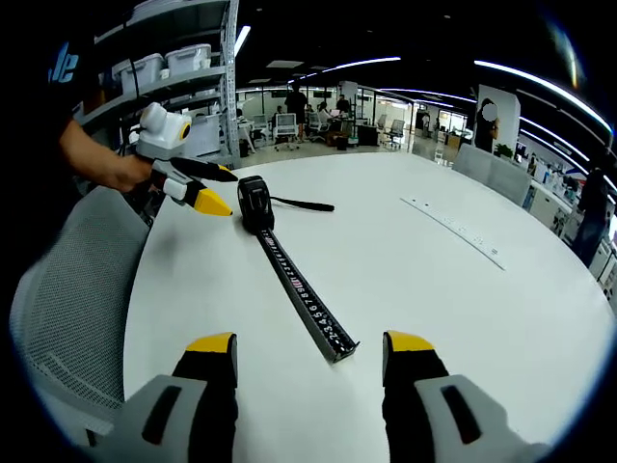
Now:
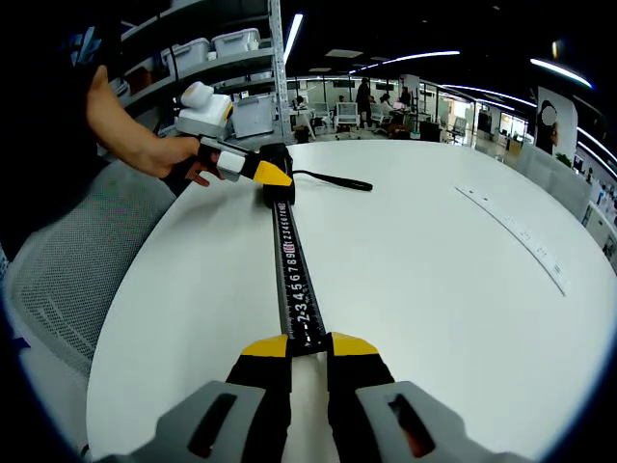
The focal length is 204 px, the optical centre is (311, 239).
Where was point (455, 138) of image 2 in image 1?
[393, 139]
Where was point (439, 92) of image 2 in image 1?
[376, 95]
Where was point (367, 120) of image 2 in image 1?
[305, 129]
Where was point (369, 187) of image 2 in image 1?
[331, 208]
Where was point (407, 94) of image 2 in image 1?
[344, 101]
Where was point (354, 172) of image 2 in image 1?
[308, 192]
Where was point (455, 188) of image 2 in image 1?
[399, 198]
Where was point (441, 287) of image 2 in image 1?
[400, 279]
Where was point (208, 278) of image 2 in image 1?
[223, 303]
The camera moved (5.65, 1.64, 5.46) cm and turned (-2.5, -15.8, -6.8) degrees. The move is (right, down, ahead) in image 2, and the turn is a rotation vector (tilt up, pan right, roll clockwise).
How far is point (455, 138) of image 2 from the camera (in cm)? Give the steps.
In image 1: (393, 139)
Lens distortion: too large to triangulate
Estimated depth ≈ 383.1 cm
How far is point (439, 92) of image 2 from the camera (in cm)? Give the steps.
In image 1: (376, 95)
Lens distortion: too large to triangulate
Estimated depth ≈ 393.5 cm
